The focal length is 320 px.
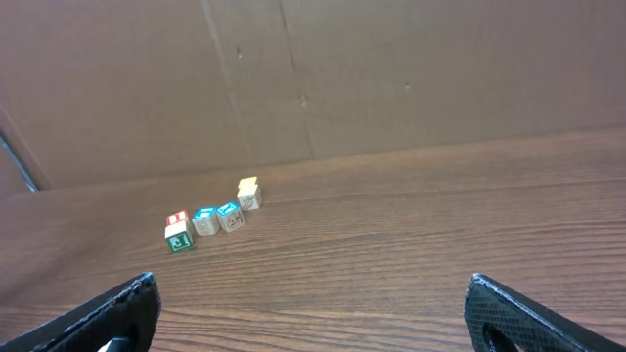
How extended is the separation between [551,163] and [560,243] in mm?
185

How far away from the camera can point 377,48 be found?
53.9 centimetres

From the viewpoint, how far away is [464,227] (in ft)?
1.24

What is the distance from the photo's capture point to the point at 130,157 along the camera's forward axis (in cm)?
77.5

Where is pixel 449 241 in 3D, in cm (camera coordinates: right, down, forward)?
(16.0, 7.6, 36.2)

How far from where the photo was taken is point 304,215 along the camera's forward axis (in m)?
0.47

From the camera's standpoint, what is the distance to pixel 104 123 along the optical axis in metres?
0.74

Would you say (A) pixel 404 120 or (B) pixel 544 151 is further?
(A) pixel 404 120

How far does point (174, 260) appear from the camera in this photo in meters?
0.44

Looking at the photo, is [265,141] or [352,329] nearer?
[352,329]

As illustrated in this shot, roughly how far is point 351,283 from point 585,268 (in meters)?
0.22

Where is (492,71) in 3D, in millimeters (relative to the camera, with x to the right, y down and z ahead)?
(300, -170, 519)

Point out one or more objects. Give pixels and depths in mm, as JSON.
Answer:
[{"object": "yellow cube", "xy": [248, 186], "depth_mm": 530}, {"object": "cardboard wall", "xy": [392, 67], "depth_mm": 548}, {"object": "green-print block", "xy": [178, 240], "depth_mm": 451}]

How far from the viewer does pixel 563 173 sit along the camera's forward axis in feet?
1.42

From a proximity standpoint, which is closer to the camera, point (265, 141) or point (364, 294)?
point (364, 294)

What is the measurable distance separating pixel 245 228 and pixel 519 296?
429mm

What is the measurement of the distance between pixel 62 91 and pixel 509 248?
0.92 meters

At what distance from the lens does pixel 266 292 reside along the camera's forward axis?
350 millimetres
